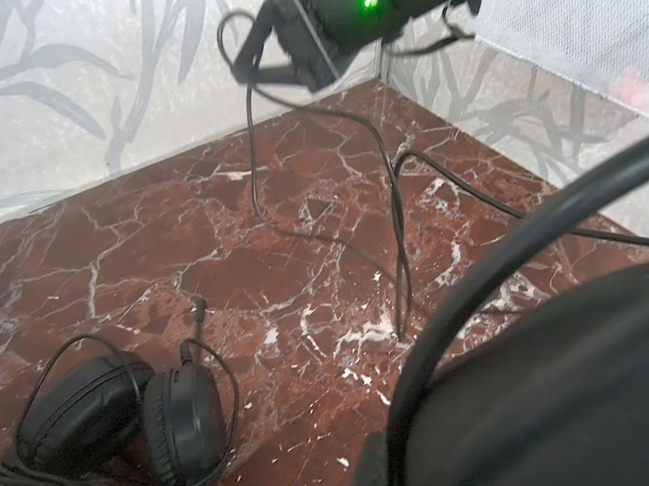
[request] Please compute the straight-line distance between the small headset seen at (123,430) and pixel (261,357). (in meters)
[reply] It comes to 0.141 m.
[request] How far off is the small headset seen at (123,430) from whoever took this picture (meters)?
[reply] Estimated at 0.416 m.
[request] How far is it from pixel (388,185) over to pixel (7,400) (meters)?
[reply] It's about 0.532 m.
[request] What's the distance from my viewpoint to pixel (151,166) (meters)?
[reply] The camera is 0.723 m from pixel (151,166).
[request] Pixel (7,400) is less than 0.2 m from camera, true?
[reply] No.
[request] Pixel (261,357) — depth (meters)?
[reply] Pixel (261,357) sits about 0.504 m away.
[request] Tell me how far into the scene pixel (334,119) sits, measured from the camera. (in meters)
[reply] 0.837 m, roughly.
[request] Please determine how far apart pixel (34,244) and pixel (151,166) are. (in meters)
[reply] The distance is about 0.185 m.
